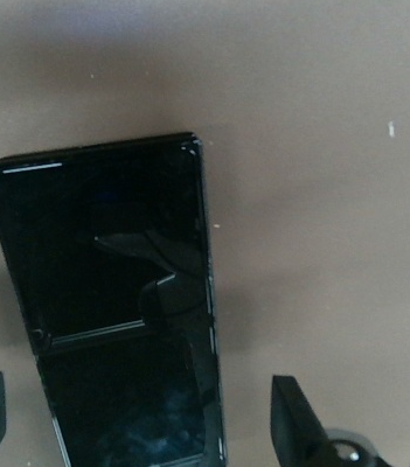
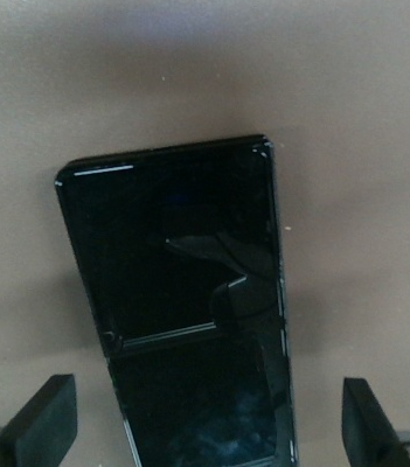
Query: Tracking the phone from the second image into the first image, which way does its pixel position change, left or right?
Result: left
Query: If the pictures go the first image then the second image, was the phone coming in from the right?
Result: no
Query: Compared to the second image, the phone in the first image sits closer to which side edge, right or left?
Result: left
